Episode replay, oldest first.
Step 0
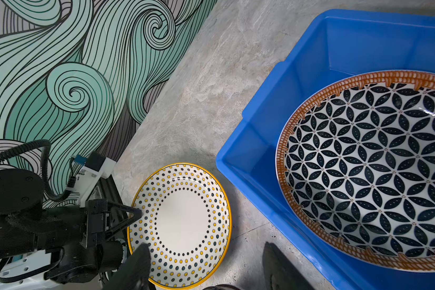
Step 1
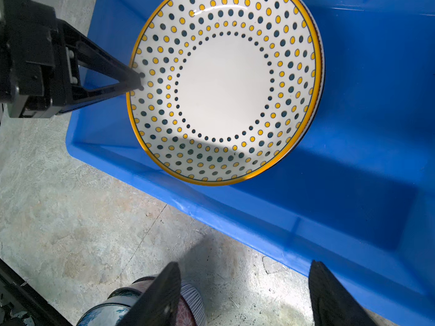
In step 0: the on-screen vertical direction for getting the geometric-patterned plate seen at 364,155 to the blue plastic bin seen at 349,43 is up
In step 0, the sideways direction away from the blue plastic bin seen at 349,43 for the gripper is left.
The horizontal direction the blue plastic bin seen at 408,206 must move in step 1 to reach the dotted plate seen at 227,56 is left.
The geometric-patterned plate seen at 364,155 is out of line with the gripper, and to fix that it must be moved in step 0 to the left.
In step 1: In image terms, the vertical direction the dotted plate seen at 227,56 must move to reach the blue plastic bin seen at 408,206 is down.
